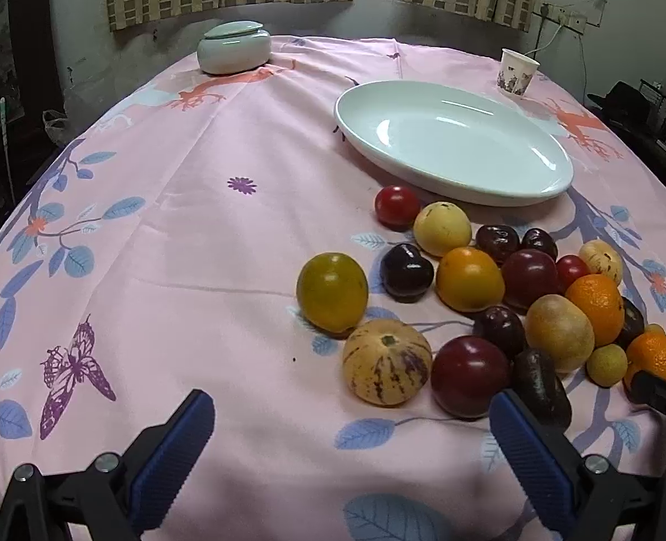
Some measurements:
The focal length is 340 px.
I want the depth gap: how far behind the spot at (311, 280) is the spot at (595, 207)? Answer in cm. Reply in plain English.

The range offset of the spot at (595, 207) beyond the spot at (311, 280) is 11.8 cm.

what is distance of the spot at (565, 74) to the camera
Answer in cm. Reply in plain English.

The spot at (565, 74) is at a depth of 99.9 cm.

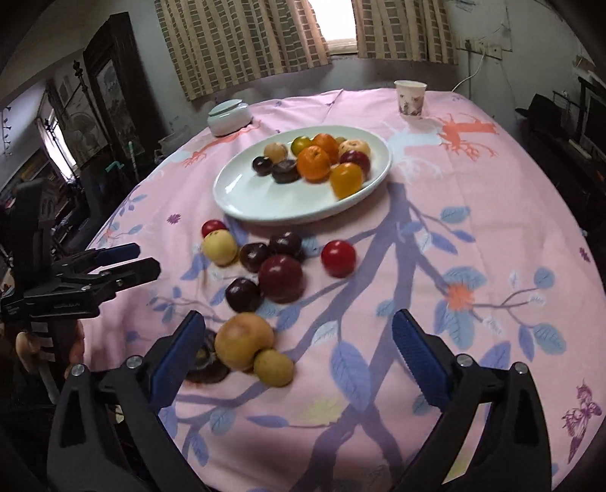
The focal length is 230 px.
I want the depth gap: how far behind the spot at (308, 350) is the spot at (461, 123)? Answer in cm. Reply in plain English.

The range offset of the spot at (461, 123) beyond the spot at (308, 350) is 17.9 cm.

what is distance of the spot at (346, 116) to the camera
Answer in cm. Reply in plain English.

The spot at (346, 116) is at a depth of 48.7 cm.

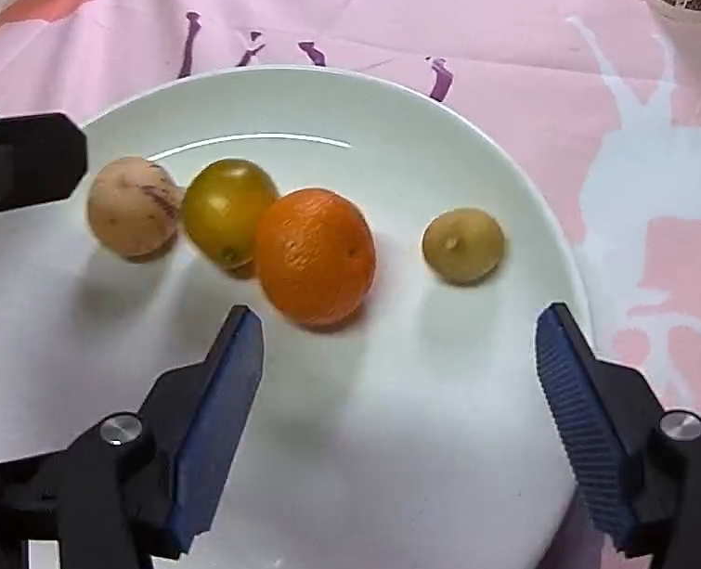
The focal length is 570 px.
I want the depth gap: how far behind the spot at (219, 368) is the spot at (309, 434)? Answer in cm. Reply in plain English.

The range offset of the spot at (309, 434) beyond the spot at (219, 368) is 8.9 cm.

what is distance of the spot at (484, 547) to the camera
Answer in cm. Reply in plain English.

The spot at (484, 547) is at a depth of 14.9 cm.

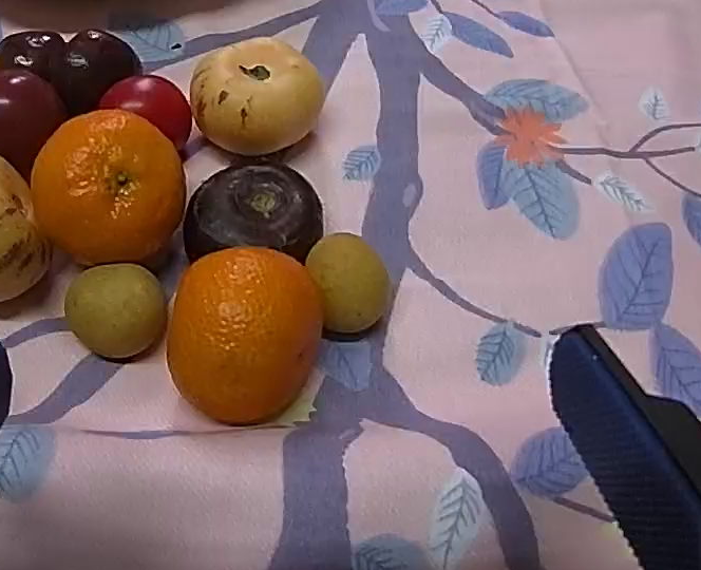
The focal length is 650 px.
I want the depth gap: how far behind the spot at (347, 387) is the spot at (619, 146)? Answer in cm. Reply in plain English.

The range offset of the spot at (619, 146) beyond the spot at (347, 387) is 5.4 cm.

what is distance of the spot at (253, 219) to the camera
Answer in cm. Reply in plain English.

The spot at (253, 219) is at a depth of 18.9 cm.

